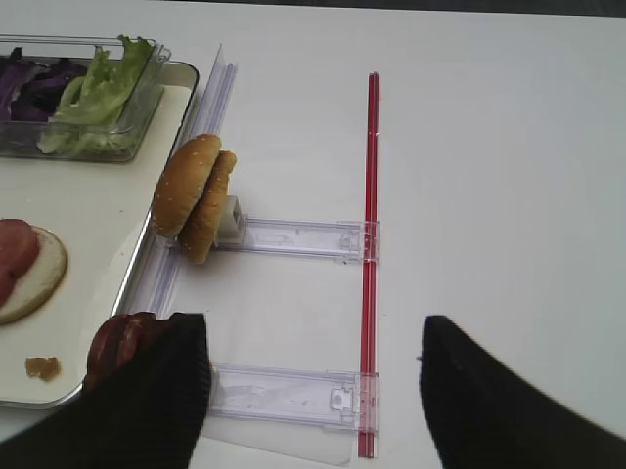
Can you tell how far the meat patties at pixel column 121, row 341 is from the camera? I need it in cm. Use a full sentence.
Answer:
From the viewpoint of this photo, the meat patties at pixel column 121, row 341 is 29.1 centimeters away.
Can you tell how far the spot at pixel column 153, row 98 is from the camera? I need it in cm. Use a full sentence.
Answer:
From the viewpoint of this photo, the spot at pixel column 153, row 98 is 49.0 centimeters away.
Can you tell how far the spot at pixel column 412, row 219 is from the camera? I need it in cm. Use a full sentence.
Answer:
From the viewpoint of this photo, the spot at pixel column 412, row 219 is 41.8 centimeters away.
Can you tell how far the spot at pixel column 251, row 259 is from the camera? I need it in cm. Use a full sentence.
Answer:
From the viewpoint of this photo, the spot at pixel column 251, row 259 is 39.5 centimeters away.
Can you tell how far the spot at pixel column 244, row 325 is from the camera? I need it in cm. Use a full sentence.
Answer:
From the viewpoint of this photo, the spot at pixel column 244, row 325 is 36.0 centimeters away.
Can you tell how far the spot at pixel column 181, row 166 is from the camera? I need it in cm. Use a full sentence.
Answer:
From the viewpoint of this photo, the spot at pixel column 181, row 166 is 33.4 centimeters away.
